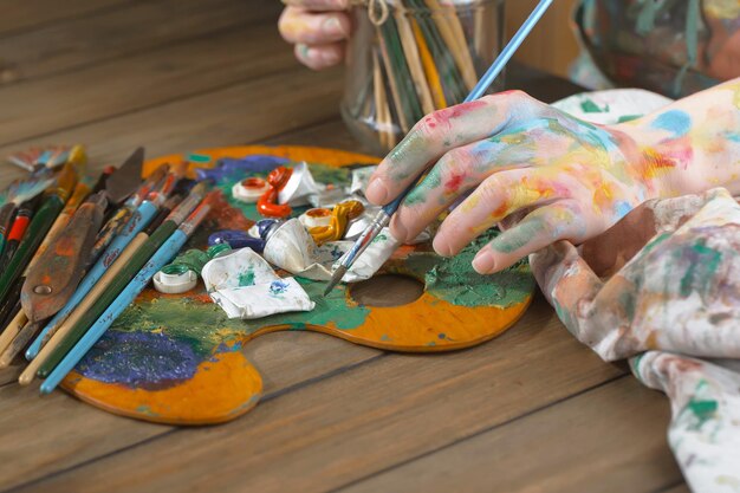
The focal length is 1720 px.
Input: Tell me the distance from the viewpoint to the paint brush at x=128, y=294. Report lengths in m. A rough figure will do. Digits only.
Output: 0.98
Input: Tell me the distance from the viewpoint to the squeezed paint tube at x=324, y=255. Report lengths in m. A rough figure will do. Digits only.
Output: 1.03
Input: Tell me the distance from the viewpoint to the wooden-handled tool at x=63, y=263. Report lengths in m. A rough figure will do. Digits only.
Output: 0.98
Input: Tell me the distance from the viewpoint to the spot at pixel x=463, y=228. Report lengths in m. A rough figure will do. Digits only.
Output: 0.97
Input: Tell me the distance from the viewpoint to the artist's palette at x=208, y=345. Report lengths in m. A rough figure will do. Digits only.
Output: 0.94
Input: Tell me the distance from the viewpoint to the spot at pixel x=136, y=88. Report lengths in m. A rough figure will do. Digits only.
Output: 1.33
